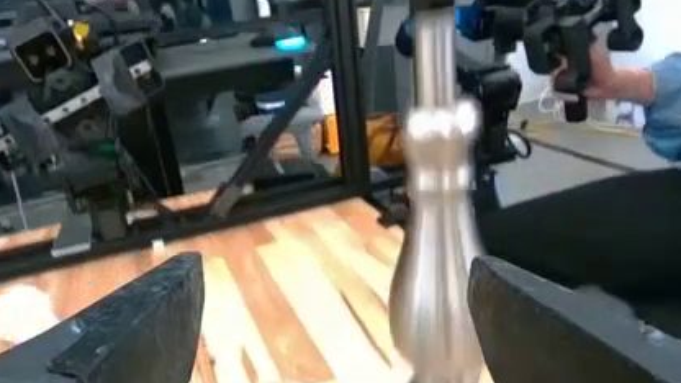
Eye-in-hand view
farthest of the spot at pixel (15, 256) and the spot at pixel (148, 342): the spot at pixel (15, 256)
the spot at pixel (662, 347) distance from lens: 0.071 metres
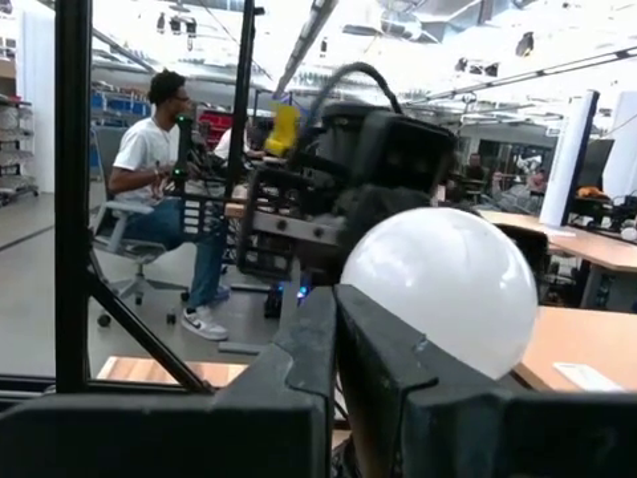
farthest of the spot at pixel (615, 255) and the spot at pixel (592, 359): the spot at pixel (615, 255)
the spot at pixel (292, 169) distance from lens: 0.234 metres
